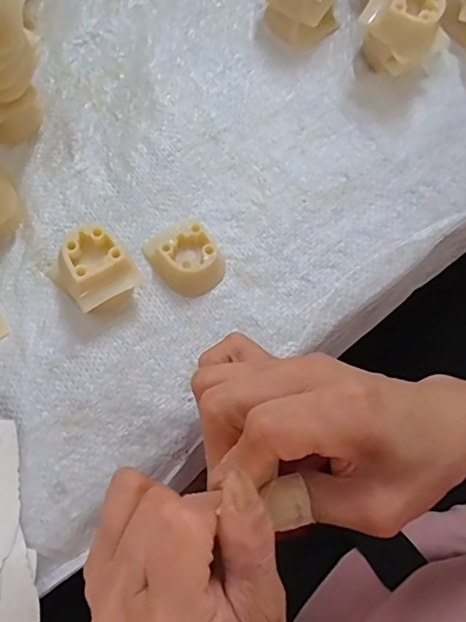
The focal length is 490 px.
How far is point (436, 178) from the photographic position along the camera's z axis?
13.28 inches

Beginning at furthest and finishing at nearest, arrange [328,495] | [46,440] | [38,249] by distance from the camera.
[38,249]
[46,440]
[328,495]

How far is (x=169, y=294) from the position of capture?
28.8 cm

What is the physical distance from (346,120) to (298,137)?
3.4cm

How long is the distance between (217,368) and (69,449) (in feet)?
0.334

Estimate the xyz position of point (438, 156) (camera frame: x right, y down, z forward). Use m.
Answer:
(0.127, -0.097, 0.342)

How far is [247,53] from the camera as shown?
35.3cm

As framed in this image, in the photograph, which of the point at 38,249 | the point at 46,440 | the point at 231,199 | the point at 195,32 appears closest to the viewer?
the point at 46,440

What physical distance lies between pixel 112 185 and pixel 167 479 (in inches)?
7.18

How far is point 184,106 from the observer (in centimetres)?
33.1

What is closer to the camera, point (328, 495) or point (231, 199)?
point (328, 495)

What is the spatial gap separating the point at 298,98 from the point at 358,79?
0.145 ft

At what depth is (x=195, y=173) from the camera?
1.042 ft

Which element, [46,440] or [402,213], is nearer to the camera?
[46,440]

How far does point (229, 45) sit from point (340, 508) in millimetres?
308

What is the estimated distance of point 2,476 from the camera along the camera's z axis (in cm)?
22.8

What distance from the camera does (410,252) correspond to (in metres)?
0.319

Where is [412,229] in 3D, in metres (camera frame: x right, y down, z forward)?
(0.107, -0.049, 0.324)

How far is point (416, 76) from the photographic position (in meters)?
0.364

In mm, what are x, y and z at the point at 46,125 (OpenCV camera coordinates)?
(-124, -121, 315)

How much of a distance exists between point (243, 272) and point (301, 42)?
0.564 feet

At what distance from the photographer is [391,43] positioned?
325mm
